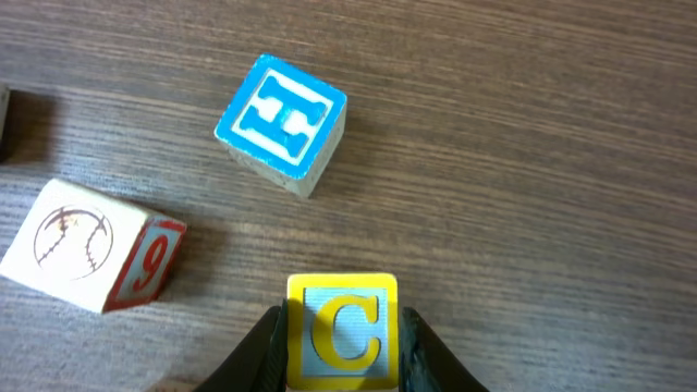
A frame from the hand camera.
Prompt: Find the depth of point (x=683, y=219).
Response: 13.9 centimeters.

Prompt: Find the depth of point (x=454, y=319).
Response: 12.7 centimeters.

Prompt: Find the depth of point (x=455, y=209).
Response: 13.5 centimeters.

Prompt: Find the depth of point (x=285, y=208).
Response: 13.2 centimeters.

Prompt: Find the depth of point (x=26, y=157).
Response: 13.0 centimeters.

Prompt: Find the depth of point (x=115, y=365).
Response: 11.9 centimeters.

